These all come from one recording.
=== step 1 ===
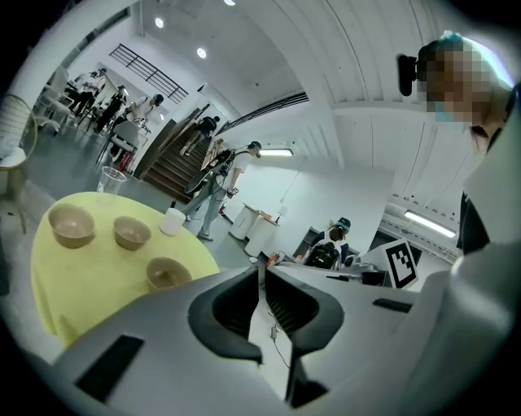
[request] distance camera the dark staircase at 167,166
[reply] 2.42 metres
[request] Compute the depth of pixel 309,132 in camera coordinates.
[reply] 2.05 metres
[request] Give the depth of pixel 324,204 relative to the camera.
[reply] 2.09 metres
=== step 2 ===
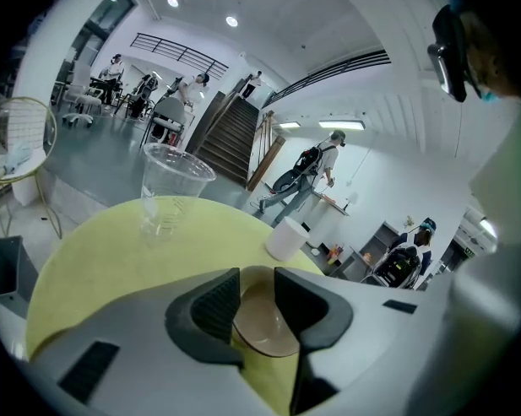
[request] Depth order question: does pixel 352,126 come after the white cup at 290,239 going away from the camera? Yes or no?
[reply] yes
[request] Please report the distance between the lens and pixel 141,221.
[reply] 0.16 metres
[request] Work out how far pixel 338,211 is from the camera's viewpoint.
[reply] 1.73 metres
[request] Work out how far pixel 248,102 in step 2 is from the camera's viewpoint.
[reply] 4.76 metres
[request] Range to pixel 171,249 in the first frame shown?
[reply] 0.37 metres
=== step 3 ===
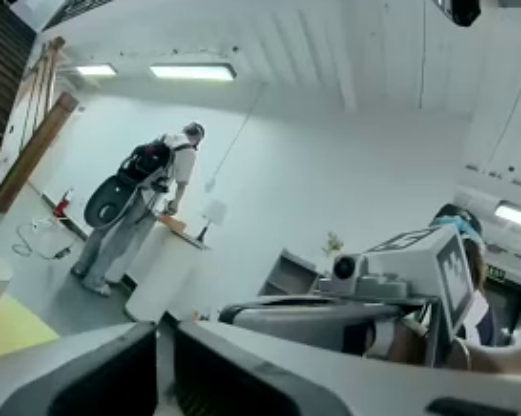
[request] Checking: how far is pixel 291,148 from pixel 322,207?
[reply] 0.62 metres
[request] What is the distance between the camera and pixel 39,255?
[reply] 1.74 metres
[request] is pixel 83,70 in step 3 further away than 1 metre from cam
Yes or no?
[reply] yes
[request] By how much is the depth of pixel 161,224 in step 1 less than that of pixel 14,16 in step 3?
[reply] 3.01 metres
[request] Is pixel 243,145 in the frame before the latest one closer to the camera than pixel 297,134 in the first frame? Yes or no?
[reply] no
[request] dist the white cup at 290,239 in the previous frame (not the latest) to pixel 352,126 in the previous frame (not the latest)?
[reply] 2.67 metres
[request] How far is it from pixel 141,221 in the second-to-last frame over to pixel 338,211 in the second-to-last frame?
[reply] 2.07 metres
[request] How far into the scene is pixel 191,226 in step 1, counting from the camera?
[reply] 1.77 metres
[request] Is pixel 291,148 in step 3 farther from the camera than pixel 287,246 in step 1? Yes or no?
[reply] yes
